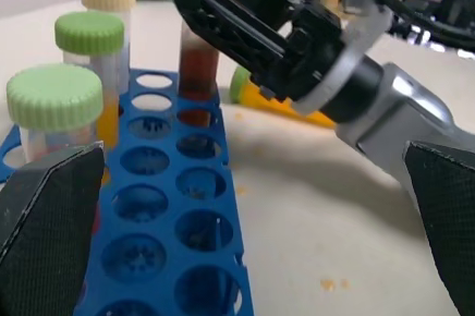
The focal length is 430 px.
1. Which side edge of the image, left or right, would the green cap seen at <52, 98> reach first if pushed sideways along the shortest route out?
left
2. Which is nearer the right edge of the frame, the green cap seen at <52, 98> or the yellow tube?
the yellow tube
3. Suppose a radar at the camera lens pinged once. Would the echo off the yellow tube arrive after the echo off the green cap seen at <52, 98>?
yes
